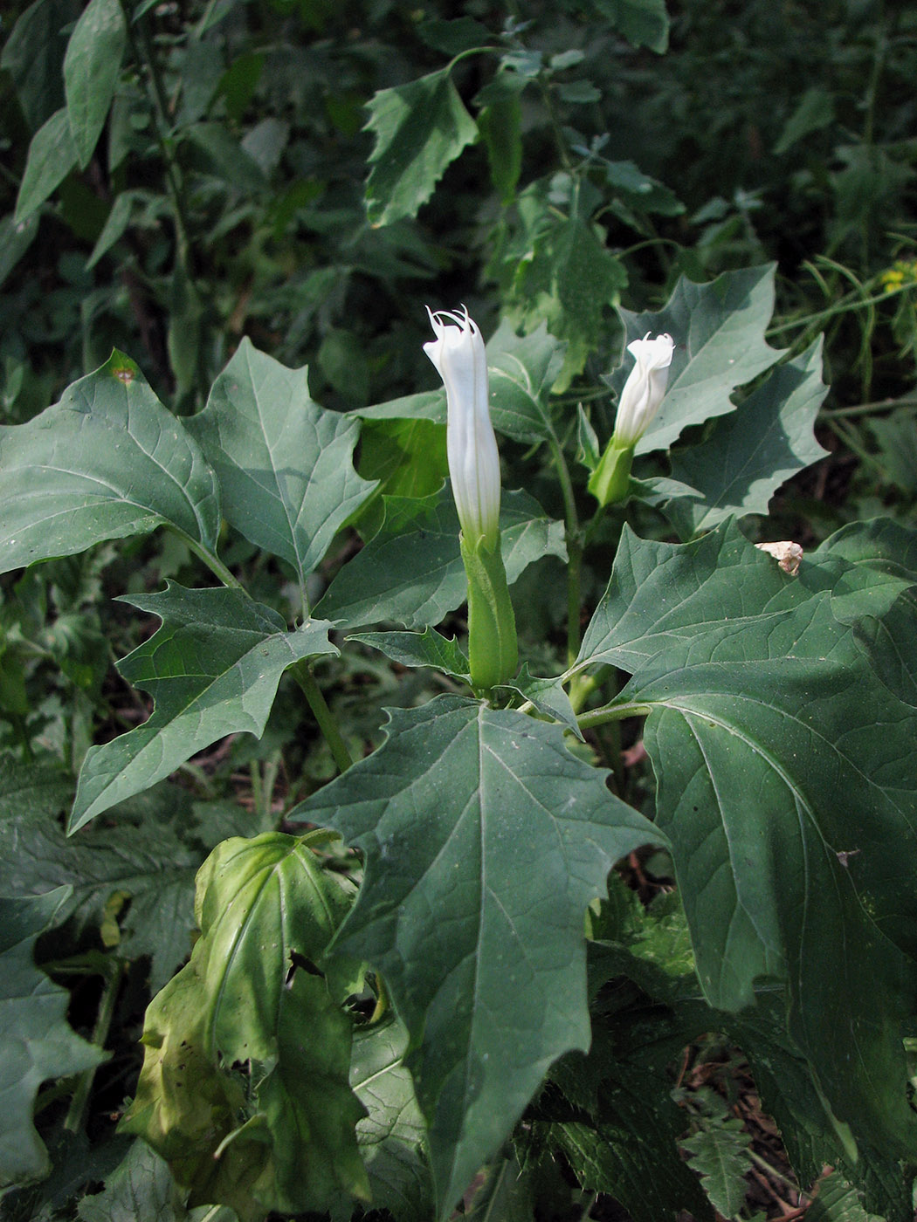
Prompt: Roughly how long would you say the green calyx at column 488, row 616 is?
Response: 3.5 cm.

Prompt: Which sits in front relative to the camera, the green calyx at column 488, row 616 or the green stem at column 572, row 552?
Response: The green calyx.

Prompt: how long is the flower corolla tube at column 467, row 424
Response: 5.4 cm.

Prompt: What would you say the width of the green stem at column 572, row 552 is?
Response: 0.4 cm.

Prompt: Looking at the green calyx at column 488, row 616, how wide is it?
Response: 1.1 cm.

